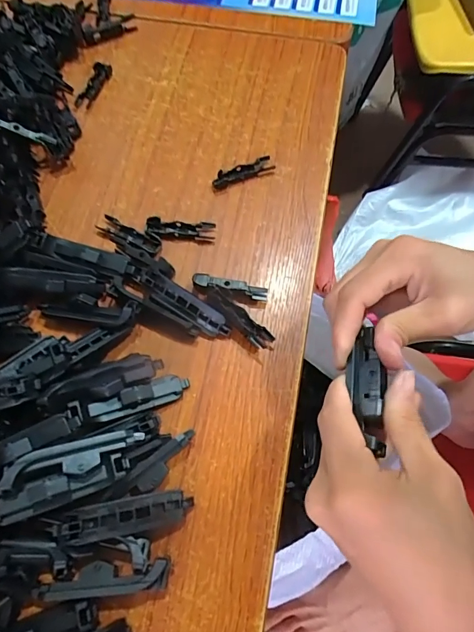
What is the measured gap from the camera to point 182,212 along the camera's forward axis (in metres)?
0.327

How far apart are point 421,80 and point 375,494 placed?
2.809 ft

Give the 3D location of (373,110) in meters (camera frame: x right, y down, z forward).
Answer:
(0.415, -0.622, 1.195)

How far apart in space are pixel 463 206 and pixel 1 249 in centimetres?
90.3

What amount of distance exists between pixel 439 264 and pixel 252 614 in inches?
8.73

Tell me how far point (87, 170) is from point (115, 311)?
0.487 feet

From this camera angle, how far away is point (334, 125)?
35.6 centimetres

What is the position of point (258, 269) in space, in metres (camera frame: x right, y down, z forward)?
(0.017, -0.036, 0.306)

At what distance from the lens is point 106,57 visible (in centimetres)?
40.1

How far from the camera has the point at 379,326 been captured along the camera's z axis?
0.216 meters

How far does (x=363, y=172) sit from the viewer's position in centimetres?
143.1

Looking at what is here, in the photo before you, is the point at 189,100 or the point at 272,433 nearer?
the point at 272,433

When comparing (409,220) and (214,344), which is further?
(409,220)

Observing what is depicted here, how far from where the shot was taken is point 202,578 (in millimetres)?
229

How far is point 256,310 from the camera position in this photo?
0.963 ft

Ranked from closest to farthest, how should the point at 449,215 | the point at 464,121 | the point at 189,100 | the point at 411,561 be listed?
the point at 411,561
the point at 189,100
the point at 464,121
the point at 449,215

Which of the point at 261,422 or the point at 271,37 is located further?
the point at 271,37

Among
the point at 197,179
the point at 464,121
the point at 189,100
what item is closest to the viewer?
the point at 197,179

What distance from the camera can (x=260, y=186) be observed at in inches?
13.14

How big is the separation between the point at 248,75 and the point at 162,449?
1.151 feet

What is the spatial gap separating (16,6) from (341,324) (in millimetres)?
468

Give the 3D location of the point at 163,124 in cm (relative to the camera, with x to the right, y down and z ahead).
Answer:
(-6.7, -17.5, 36.3)

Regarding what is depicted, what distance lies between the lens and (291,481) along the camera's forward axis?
505mm
